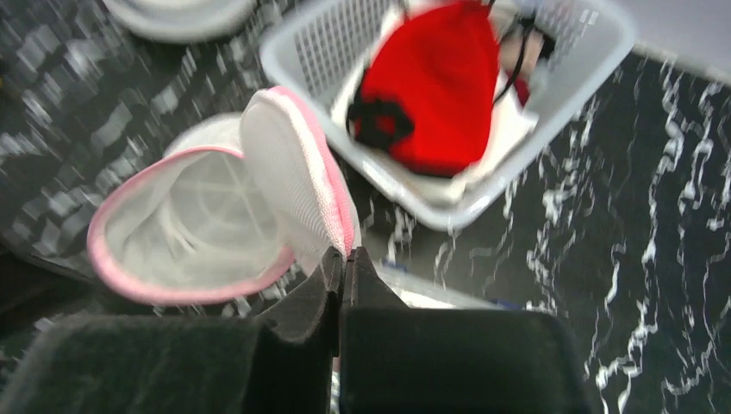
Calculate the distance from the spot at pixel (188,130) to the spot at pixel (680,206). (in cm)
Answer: 61.1
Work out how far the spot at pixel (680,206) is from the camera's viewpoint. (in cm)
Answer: 46.4
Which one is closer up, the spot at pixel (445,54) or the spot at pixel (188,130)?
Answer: spot at pixel (445,54)
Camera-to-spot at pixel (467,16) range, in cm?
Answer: 30.3
